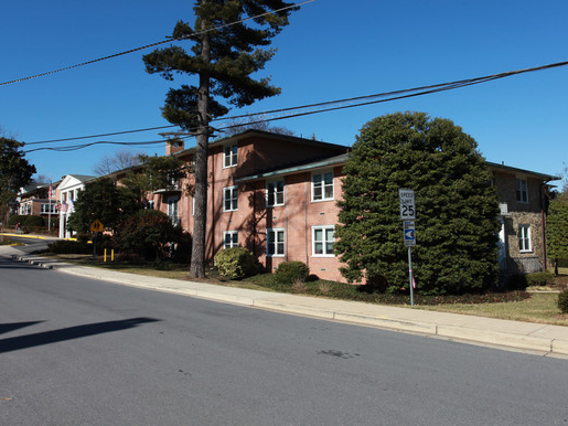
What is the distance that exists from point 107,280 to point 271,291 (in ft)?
27.8

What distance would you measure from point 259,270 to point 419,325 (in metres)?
16.6

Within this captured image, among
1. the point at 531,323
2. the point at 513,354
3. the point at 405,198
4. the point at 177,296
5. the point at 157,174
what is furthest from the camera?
the point at 157,174

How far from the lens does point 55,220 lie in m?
72.8

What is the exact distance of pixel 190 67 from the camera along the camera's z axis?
2092 centimetres

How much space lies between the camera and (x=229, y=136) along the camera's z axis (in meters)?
27.0

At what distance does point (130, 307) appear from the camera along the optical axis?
12.1m

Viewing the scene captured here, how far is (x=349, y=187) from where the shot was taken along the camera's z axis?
638 inches

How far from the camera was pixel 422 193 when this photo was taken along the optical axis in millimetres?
14579

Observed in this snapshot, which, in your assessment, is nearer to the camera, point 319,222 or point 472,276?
point 472,276

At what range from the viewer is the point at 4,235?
54.5 m

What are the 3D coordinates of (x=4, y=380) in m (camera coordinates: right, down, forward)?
(-3.48, 2.09, 5.70)

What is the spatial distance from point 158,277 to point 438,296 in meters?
13.1

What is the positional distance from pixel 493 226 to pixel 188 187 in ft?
53.2

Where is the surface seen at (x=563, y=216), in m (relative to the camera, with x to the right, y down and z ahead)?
(15.40, 0.21, 23.93)

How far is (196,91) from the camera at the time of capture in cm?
2327

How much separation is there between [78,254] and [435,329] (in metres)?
36.1

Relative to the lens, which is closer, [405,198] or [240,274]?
[405,198]

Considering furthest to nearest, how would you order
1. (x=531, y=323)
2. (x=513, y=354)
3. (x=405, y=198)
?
1. (x=405, y=198)
2. (x=531, y=323)
3. (x=513, y=354)

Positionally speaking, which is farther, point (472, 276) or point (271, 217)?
point (271, 217)

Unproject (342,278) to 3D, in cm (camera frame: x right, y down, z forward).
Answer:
(283, 317, 2139)

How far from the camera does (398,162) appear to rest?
49.3 feet

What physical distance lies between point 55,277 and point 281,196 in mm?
11869
